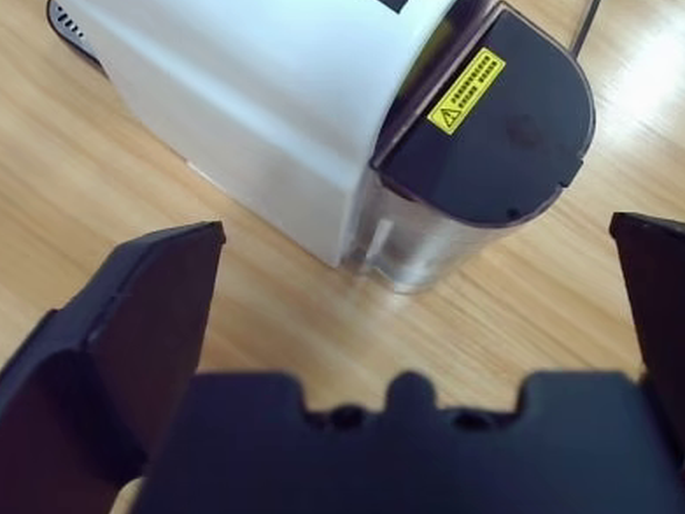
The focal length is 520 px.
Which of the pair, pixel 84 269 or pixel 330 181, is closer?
pixel 330 181

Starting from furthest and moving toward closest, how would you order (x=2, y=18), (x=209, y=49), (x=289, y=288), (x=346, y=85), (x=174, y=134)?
(x=2, y=18) → (x=289, y=288) → (x=174, y=134) → (x=209, y=49) → (x=346, y=85)

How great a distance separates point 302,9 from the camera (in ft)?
0.57

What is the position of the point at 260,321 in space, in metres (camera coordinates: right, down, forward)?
(-0.053, 0.042, 0.351)

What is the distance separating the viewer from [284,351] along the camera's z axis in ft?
1.14

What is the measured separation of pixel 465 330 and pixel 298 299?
0.385 ft

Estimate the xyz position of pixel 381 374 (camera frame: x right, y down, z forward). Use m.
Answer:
(0.026, 0.078, 0.347)

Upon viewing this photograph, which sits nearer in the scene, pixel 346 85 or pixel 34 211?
pixel 346 85

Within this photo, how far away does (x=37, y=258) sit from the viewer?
35.2cm

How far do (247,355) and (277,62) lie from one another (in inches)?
8.18

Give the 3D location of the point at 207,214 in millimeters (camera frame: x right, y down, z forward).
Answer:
(-91, -29, 368)

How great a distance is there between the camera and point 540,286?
371mm

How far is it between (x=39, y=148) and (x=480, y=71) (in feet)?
0.99

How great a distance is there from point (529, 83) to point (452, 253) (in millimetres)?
88

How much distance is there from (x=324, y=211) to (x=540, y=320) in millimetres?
194

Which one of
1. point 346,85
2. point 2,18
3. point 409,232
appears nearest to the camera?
point 346,85

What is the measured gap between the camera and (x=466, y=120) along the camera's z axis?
0.21 meters

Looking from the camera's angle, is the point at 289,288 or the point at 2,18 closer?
the point at 289,288

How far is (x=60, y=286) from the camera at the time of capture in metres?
0.35

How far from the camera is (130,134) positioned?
0.38 metres

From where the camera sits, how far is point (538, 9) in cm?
43.3

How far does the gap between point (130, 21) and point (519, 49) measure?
0.17m

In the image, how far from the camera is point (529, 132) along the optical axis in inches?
8.27
